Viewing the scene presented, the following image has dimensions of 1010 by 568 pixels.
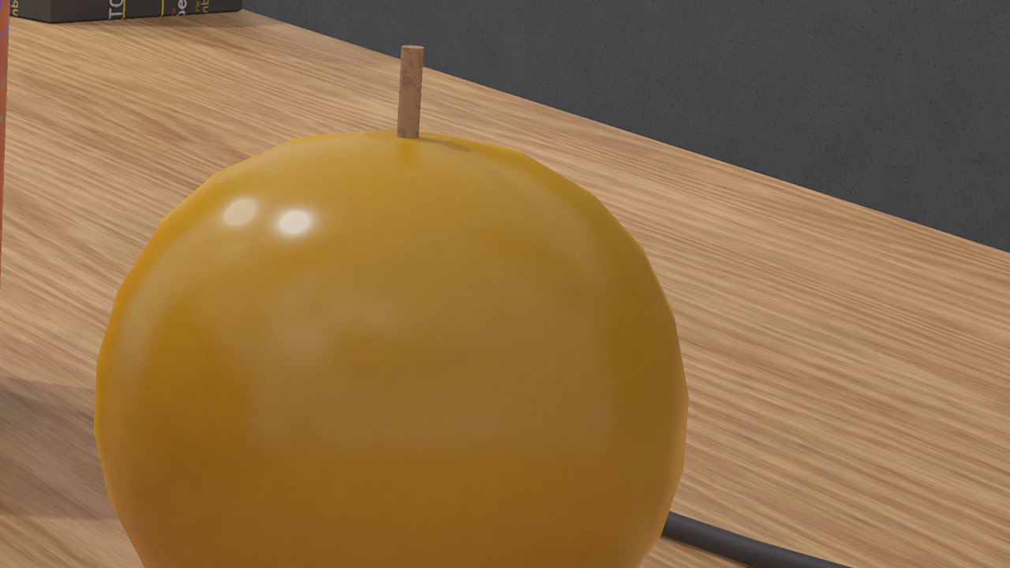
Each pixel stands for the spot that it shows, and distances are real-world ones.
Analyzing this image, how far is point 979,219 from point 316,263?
3.432 m

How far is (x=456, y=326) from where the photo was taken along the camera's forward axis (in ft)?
1.243

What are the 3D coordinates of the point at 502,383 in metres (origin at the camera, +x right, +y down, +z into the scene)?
(0.000, 0.010, 0.379)

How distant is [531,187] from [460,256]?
0.017 meters

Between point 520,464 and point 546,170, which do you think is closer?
point 520,464

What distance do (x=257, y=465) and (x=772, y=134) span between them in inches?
141.04

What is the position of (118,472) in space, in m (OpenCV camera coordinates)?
(-0.042, 0.021, 0.396)

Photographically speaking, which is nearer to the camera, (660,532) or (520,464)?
(520,464)

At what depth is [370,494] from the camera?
377 mm

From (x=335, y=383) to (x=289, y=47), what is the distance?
0.565 m

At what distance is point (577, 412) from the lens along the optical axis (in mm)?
383

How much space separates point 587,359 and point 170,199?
33.1cm

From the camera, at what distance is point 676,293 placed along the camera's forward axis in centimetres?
64.5

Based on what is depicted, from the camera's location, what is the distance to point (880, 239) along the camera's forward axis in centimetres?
71.1

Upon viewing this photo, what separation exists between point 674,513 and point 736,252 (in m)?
0.213

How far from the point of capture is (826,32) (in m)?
3.880

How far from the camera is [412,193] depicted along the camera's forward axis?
38.8 cm

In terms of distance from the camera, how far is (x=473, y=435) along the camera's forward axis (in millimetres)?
378

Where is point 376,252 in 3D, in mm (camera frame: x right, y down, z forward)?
(-14, -3, 382)

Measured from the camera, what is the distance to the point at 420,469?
377 mm
